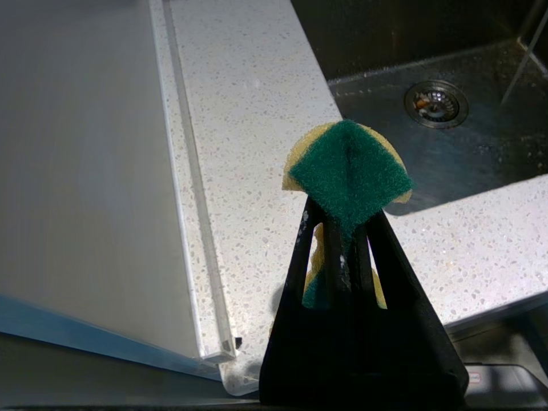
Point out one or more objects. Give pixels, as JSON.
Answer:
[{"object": "green-and-yellow sponge", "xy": [349, 165]}]

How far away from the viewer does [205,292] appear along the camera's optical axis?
27.7 cm

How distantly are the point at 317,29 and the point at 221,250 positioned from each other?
444 millimetres

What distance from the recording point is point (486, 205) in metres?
0.326

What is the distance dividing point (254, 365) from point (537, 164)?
58.8cm

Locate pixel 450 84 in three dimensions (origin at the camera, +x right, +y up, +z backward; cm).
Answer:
(34.2, 23.6, -69.1)

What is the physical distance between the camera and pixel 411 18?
625 millimetres

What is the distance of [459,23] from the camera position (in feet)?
2.149

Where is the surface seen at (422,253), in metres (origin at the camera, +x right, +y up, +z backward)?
(0.128, -0.042, -0.308)

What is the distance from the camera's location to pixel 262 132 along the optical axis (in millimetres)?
394

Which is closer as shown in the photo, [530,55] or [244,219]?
[244,219]

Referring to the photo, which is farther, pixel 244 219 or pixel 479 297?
pixel 244 219

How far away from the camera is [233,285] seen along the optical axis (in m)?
0.315

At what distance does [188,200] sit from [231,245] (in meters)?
0.056

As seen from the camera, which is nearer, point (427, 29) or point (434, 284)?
point (434, 284)

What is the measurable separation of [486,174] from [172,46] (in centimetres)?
51.1

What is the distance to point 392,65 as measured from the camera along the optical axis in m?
0.698

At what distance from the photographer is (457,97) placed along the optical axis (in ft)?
2.216
